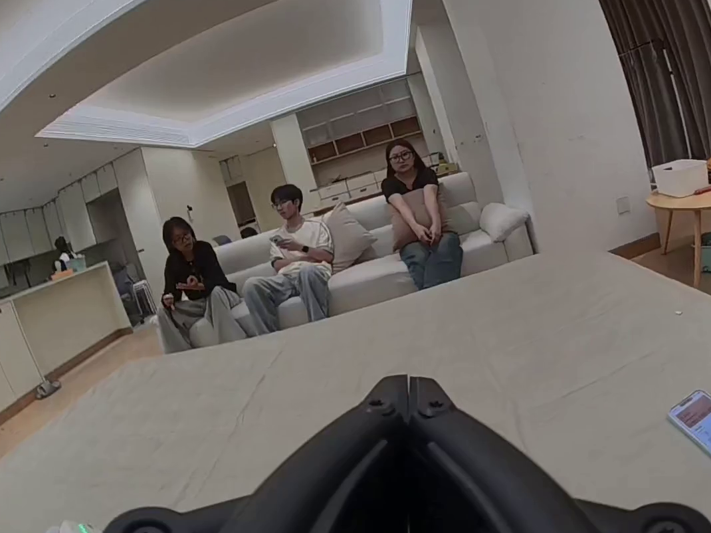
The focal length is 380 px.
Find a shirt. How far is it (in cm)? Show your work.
Location: (424, 177)
Edges: (381, 188), (435, 174)
Apparent size = sqrt((435 - 381)^2 + (188 - 174)^2) = 56 px
True size: about 37.7 cm
Depth = focal length * true size / apparent size = 380 * 37.7 / 56 = 255.8 cm
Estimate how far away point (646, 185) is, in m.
2.00
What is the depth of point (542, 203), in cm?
201.2
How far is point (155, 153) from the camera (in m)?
4.80
